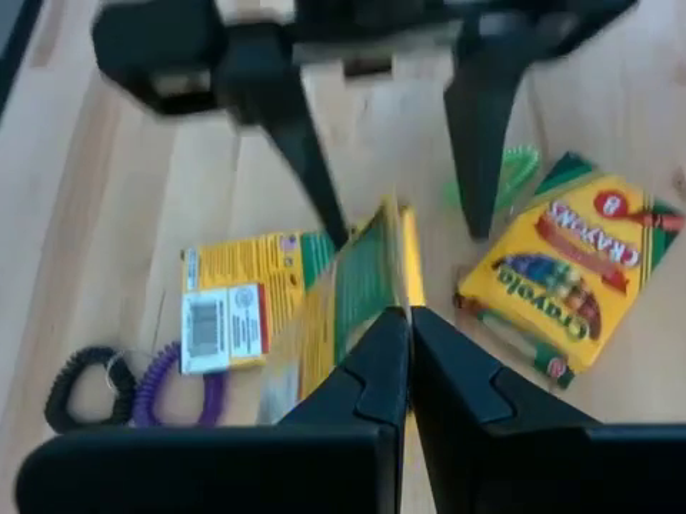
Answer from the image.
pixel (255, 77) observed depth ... 15 cm
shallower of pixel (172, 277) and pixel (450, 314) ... pixel (450, 314)
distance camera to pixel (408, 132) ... 29 cm
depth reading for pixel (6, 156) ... 34 cm
